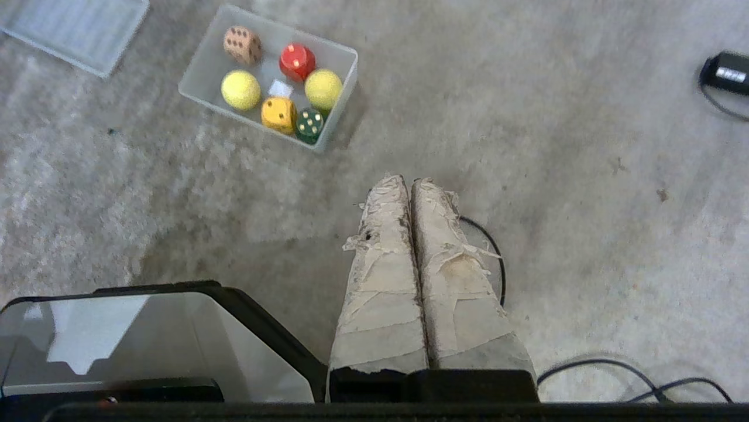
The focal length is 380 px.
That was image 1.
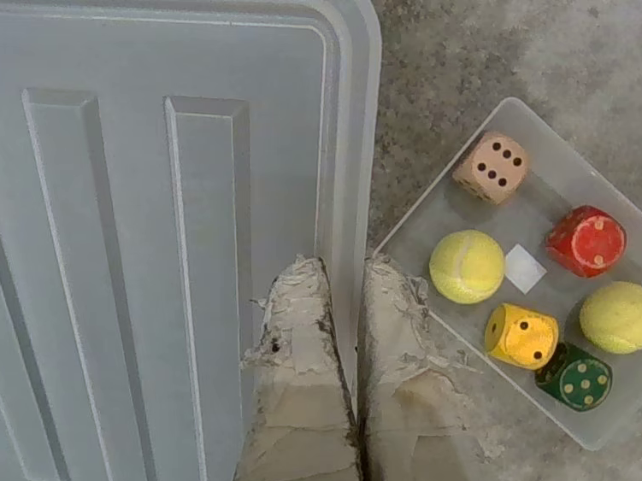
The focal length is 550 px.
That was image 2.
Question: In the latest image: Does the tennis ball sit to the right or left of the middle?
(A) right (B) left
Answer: (A)

